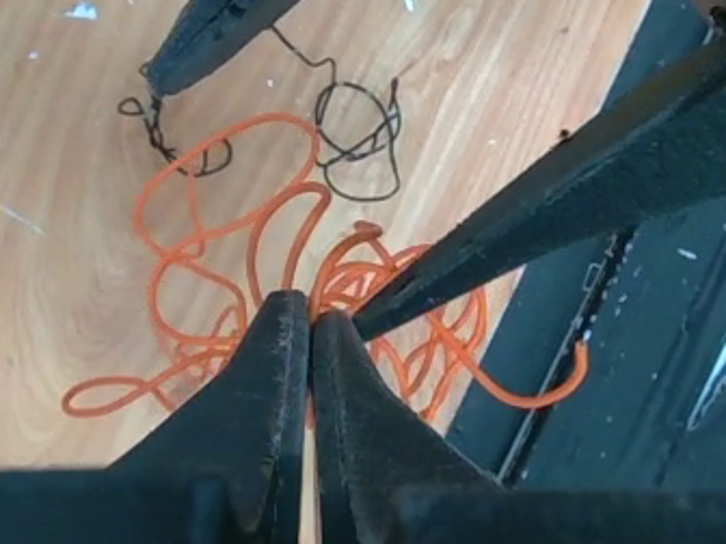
**Check whether point column 567, row 514 lies at a greater depth than point column 614, row 439. Reply YES or NO.**
NO.

**Point column 614, row 439 from point column 567, row 514, distance? No need to be exact.**
~427 mm.

**Camera-to-point column 139, row 378 range? No need to be exact.**
~412 mm.

